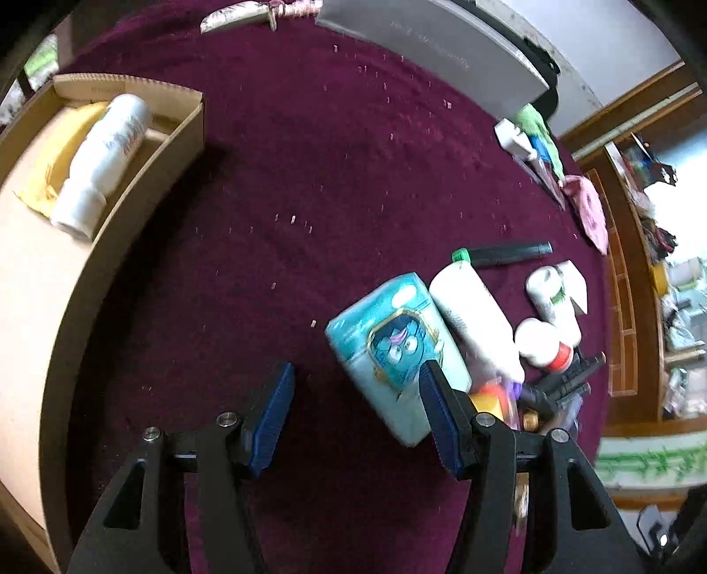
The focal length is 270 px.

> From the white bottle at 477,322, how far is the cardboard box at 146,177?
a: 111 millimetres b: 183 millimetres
b: 183 millimetres
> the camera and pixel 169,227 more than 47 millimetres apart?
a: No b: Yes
b: Yes
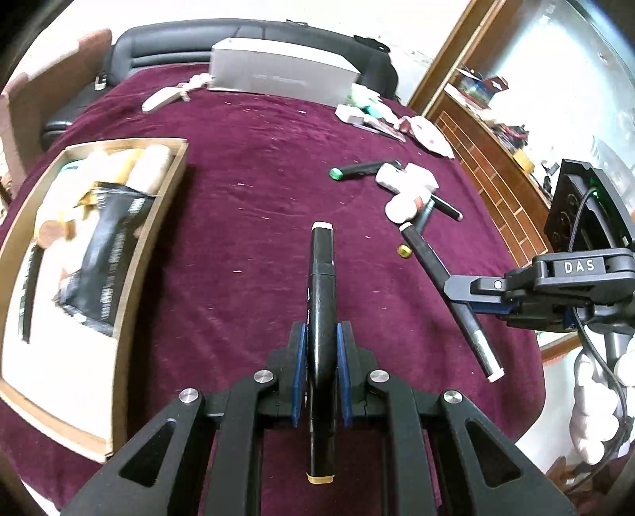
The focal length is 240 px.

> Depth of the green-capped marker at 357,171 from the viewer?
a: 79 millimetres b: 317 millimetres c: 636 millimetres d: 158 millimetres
b: 317 millimetres
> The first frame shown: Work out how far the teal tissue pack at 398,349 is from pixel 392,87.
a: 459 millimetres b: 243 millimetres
b: 243 millimetres
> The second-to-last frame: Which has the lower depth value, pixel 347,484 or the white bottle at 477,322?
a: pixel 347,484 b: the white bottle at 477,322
a: pixel 347,484
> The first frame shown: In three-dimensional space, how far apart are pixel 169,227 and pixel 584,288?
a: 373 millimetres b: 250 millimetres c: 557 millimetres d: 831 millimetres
a: 373 millimetres
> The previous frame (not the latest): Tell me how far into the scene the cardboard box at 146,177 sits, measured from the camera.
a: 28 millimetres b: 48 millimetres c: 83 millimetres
c: 83 millimetres
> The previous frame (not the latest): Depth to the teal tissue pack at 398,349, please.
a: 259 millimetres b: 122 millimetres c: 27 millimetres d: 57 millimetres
b: 122 millimetres
